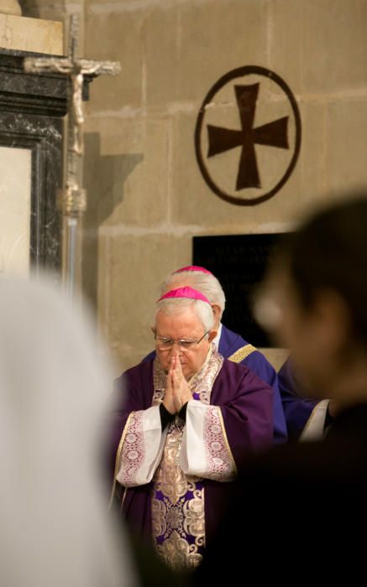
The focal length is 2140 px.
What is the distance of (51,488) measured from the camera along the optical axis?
2242 mm

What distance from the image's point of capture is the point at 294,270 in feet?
11.0

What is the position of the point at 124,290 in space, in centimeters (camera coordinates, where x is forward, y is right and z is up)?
(1616, -44, 2)

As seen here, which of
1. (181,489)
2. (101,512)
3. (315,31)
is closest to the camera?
(101,512)

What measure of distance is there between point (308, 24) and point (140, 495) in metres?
6.30

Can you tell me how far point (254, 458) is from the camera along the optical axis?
3.09 m

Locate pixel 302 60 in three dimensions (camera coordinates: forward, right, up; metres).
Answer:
(14.84, 0.83, 1.62)

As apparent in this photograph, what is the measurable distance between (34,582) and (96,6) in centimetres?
1456

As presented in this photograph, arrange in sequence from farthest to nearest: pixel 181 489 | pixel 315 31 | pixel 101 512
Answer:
pixel 315 31, pixel 181 489, pixel 101 512

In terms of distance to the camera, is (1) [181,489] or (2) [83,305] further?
(2) [83,305]

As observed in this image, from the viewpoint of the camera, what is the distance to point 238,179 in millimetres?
15172

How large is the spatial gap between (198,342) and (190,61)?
6460 millimetres

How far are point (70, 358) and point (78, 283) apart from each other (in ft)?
46.2

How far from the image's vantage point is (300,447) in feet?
10.1

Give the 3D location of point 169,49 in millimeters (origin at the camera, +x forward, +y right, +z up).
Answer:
(15984, -107, 1822)

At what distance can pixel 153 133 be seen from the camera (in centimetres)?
1606

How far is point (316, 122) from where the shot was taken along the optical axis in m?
14.7

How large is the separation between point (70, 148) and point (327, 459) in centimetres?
1053

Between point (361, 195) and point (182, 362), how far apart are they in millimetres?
6307

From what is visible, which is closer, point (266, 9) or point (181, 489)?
point (181, 489)

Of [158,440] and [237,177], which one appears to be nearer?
[158,440]

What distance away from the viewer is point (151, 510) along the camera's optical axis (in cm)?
925

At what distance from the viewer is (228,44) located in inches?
607
